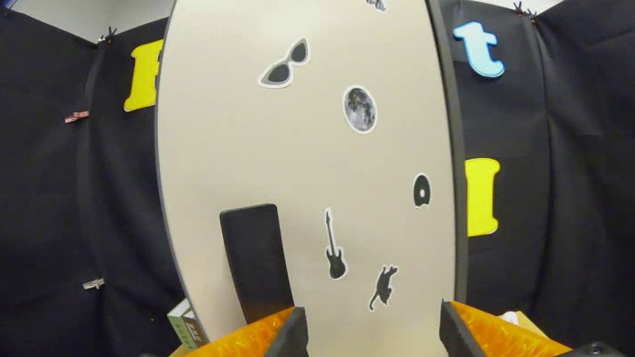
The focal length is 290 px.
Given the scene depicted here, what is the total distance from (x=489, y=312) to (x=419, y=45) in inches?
50.14

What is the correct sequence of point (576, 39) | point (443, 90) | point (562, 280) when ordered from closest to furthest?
point (443, 90)
point (576, 39)
point (562, 280)

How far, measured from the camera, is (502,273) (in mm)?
970

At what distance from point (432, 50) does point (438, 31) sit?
0.055 metres

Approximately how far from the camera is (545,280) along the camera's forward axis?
0.913 m

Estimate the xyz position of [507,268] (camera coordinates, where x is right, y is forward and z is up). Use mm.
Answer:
(773, 965, -433)

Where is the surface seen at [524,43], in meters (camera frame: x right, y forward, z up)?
(0.825, 0.864, 0.677)

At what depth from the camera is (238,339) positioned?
4.26 inches

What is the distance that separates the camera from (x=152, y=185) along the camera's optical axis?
3.012 feet

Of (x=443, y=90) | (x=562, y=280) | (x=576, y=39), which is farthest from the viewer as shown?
(x=562, y=280)

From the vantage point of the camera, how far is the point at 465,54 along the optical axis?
35.19 inches

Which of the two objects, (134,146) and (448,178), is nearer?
(448,178)

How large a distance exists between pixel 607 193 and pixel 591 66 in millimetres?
525

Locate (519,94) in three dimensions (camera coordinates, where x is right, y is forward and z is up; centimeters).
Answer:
(76.6, 88.9, 39.1)

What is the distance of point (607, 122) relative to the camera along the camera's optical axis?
58.0 centimetres

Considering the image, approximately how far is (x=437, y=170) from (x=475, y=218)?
76.8 centimetres

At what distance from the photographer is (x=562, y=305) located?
795mm

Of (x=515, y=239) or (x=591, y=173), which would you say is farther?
(x=515, y=239)

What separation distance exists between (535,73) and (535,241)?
2.692 ft

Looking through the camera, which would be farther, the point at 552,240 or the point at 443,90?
the point at 552,240

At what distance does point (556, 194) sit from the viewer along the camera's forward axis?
876 mm

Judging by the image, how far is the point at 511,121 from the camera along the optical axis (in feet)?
2.970

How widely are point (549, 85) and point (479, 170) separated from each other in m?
0.541
